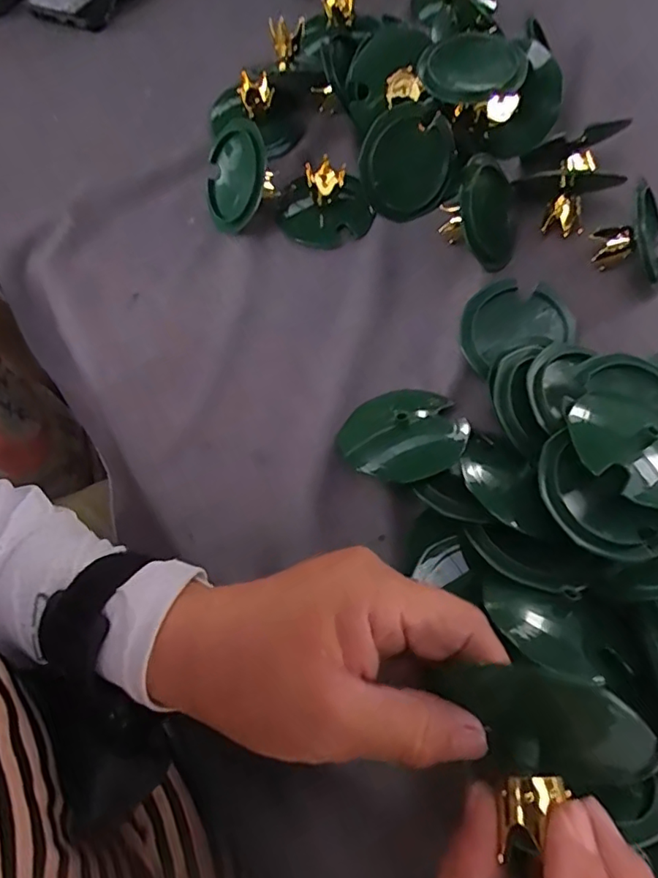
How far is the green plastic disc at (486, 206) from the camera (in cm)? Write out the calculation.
Endpoints: (483, 154), (489, 272)
Physical size: about 8.4 cm
Size in pixels = sqrt((489 - 483)^2 + (272 - 154)^2) = 118 px
Focal length: about 550 px
Depth = focal length * physical size / size in pixels = 550 * 8.4 / 118 = 39.2 cm
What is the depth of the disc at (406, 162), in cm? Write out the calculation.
Endpoints: (404, 102), (404, 222)
Physical size: about 8.9 cm
Size in pixels = 222 - 102 = 120 px
Depth = focal length * physical size / size in pixels = 550 * 8.9 / 120 = 40.8 cm
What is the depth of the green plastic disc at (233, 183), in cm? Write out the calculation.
Endpoints: (242, 118), (232, 234)
Physical size: about 8.7 cm
Size in pixels = sqrt((242 - 232)^2 + (234 - 118)^2) = 116 px
Depth = focal length * physical size / size in pixels = 550 * 8.7 / 116 = 41.2 cm
